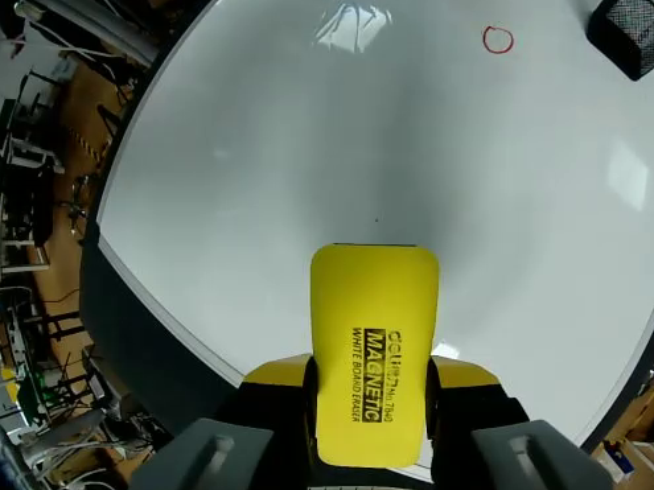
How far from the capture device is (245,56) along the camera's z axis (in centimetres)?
20.6

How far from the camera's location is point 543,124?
0.142m

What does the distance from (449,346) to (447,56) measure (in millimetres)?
213

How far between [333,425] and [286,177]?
158 millimetres

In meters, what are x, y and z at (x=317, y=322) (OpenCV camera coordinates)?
(-0.004, 0.028, 0.098)

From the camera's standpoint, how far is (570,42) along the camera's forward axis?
0.125m

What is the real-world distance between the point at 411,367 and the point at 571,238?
0.156 meters

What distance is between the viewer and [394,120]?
173 millimetres

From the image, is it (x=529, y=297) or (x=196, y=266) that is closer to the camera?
(x=529, y=297)

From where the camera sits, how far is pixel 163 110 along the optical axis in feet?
0.766

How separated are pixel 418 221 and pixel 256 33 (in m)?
0.228

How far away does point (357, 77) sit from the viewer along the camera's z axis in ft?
0.587

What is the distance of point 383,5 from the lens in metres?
0.171

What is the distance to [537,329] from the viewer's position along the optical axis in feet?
0.486

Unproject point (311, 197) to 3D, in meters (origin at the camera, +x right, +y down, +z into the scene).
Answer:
(-0.011, -0.032, 0.189)

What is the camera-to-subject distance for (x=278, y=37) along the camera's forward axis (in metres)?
0.197

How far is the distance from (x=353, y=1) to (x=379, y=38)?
0.059m

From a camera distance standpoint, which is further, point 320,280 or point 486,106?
point 486,106

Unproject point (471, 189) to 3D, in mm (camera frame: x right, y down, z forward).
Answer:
(92, -36, 160)

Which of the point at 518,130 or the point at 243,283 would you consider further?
the point at 243,283

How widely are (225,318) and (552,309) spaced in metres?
0.249
